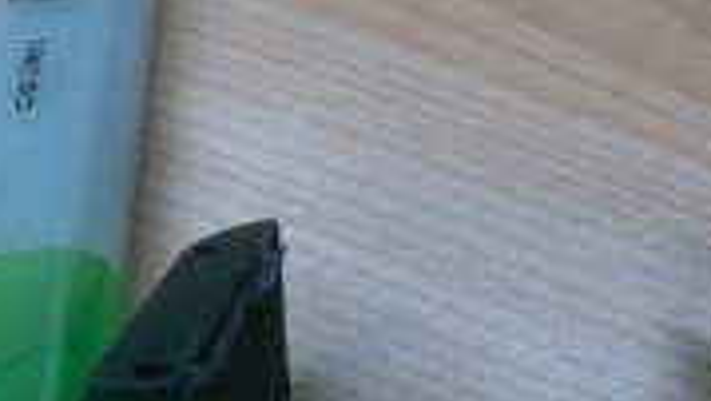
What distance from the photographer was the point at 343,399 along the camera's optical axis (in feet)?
0.36

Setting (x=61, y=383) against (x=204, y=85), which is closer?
(x=61, y=383)

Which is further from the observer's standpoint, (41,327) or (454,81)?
(454,81)

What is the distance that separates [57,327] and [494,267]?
2.18 inches

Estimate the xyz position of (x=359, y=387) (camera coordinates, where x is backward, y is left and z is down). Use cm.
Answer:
(-11.0, -0.1, 2.4)

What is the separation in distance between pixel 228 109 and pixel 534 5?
53 millimetres

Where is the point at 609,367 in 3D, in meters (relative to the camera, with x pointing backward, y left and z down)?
(-0.108, -0.033, 0.021)

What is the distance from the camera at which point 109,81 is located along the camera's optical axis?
4.87 inches

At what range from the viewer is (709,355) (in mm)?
108

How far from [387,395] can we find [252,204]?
0.114 feet

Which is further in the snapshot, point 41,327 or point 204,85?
point 204,85

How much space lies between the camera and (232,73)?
13.9 cm

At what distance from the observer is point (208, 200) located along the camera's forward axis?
126mm

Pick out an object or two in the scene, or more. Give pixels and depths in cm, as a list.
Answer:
- highlighter (41, 140): 11.6 cm

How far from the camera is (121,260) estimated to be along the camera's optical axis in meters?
0.11

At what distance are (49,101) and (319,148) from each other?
3.7 centimetres

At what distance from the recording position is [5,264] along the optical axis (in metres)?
0.11

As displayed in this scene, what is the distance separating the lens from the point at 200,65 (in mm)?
141
